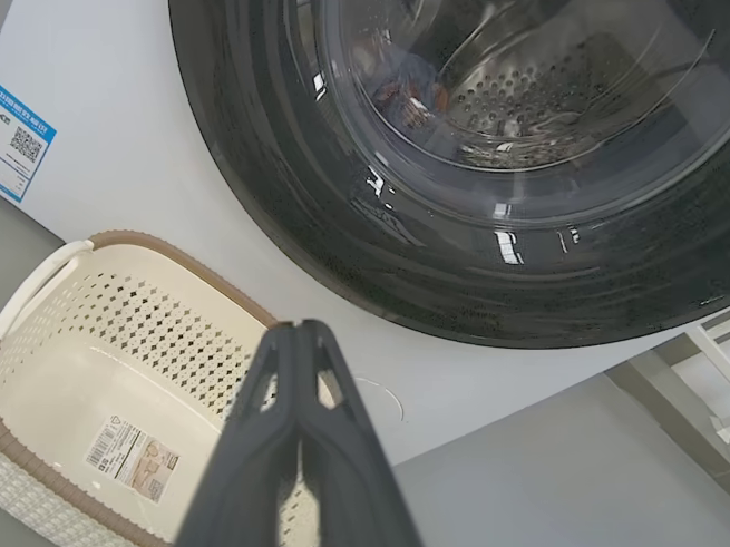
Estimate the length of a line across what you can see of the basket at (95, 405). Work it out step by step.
Physical span: about 23.0 cm
Endpoints: (37, 533), (169, 244)
Span in pixels = sqrt((169 - 37)^2 + (533 - 244)^2) = 318 px
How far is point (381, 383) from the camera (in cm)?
55.7
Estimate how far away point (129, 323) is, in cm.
51.9
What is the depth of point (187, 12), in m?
0.360
